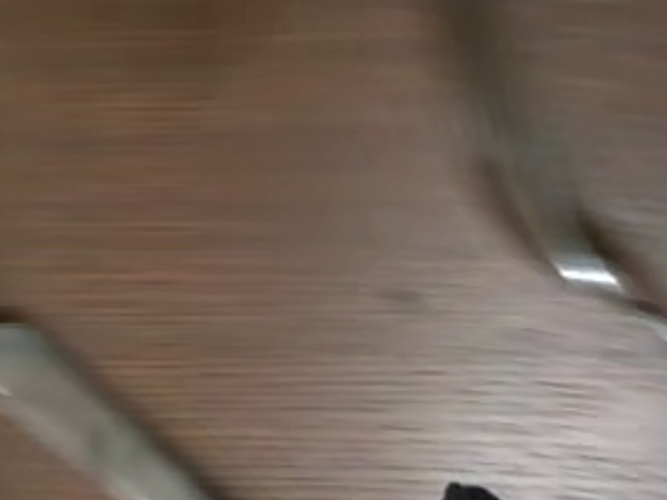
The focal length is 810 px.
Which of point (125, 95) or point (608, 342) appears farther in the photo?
point (608, 342)

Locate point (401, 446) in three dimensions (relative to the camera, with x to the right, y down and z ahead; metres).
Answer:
(0.013, 0.040, 0.171)

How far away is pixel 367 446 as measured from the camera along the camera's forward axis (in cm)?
17.1

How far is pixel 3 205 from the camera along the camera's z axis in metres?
0.145

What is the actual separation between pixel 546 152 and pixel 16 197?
0.096 meters

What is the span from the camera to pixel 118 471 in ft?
0.557

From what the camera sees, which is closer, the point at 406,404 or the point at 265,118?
the point at 265,118

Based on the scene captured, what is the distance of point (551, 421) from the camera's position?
17.1cm

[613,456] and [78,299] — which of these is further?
[613,456]

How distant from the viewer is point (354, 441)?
170 mm

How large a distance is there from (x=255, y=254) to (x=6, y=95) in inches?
2.14

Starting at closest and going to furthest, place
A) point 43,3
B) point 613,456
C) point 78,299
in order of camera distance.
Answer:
1. point 43,3
2. point 78,299
3. point 613,456

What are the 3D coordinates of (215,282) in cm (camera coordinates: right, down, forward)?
(-2.3, 0.6, 15.4)

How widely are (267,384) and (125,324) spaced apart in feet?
0.101

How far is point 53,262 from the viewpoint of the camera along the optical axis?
150 millimetres

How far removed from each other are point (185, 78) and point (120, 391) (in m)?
0.066

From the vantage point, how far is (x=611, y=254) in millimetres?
157

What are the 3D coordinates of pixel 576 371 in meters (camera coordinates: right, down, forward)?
(0.046, 0.023, 0.166)

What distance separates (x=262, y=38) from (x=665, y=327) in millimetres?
93

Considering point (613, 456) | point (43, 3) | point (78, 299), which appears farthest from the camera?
point (613, 456)

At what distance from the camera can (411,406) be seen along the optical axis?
16.7cm

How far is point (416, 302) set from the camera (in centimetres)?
15.8

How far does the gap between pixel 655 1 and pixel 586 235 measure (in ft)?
0.135
